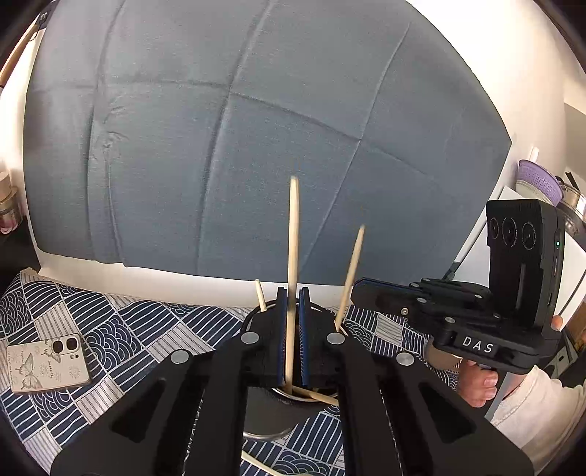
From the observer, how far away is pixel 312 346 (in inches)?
3.01

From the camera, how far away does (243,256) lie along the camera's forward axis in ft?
1.274

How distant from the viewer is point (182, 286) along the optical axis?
0.366m

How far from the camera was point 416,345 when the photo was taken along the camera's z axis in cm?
42.7

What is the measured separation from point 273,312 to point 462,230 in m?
0.725

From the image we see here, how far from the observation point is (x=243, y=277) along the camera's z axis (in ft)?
1.372

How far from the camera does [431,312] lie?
0.114 m

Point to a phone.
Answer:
(47, 363)

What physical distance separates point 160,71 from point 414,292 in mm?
354

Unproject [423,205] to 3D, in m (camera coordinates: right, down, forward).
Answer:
(0.297, -0.073, 0.444)

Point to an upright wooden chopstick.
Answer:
(293, 234)

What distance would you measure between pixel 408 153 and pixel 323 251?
0.250 metres

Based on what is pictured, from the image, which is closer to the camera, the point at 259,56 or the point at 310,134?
the point at 259,56

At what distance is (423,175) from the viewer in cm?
39.4

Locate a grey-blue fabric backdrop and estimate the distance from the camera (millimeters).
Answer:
(256, 146), 284 millimeters

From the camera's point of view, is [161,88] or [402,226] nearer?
[161,88]

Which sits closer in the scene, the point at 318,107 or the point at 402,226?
the point at 318,107

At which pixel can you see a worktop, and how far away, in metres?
(121, 330), 0.235 metres

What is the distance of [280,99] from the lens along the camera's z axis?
0.839 feet

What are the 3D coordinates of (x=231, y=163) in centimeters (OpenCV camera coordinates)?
(-8.3, -10.2, 28.7)

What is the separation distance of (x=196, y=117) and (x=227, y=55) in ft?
0.299
